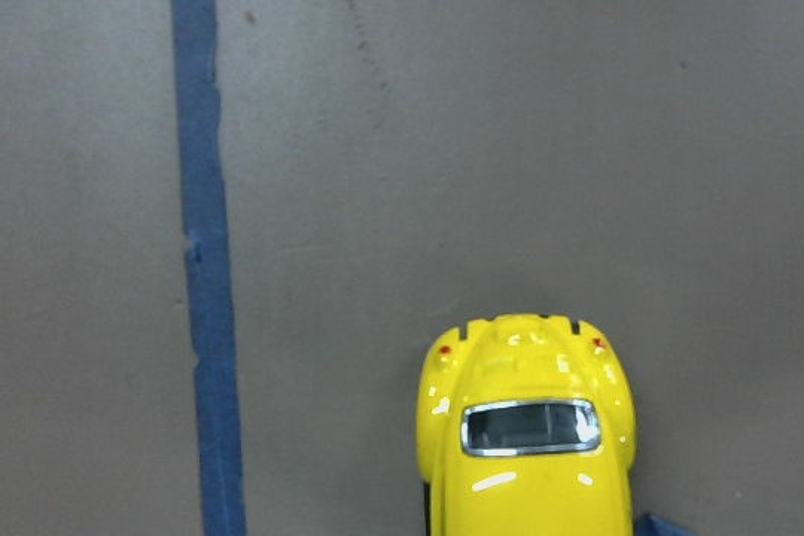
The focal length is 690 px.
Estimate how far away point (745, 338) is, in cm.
16.7
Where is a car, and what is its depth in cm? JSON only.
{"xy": [524, 396], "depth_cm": 13.8}
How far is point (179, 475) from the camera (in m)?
0.166
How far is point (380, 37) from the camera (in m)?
0.161
